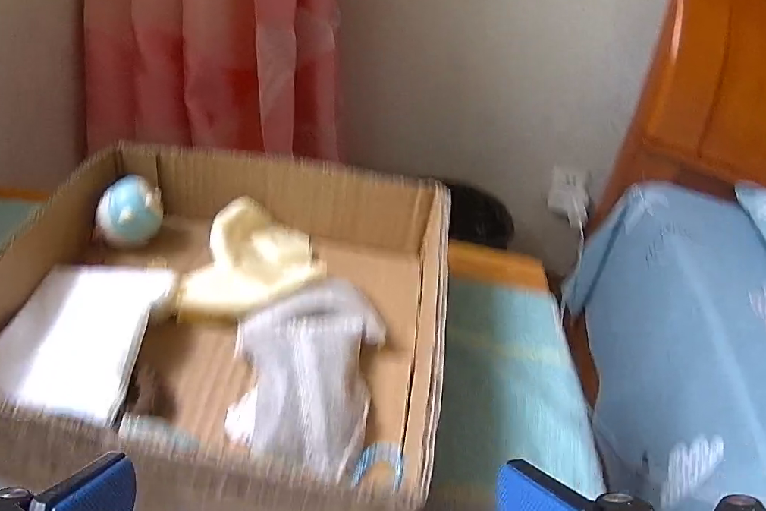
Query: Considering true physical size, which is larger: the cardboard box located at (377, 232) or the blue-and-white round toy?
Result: the cardboard box
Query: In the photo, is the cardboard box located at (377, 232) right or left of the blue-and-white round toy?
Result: right
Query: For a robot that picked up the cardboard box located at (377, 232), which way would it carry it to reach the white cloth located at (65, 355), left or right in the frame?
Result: left
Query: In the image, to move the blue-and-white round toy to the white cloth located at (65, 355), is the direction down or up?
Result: down
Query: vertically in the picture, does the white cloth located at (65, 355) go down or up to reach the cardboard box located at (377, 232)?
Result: up
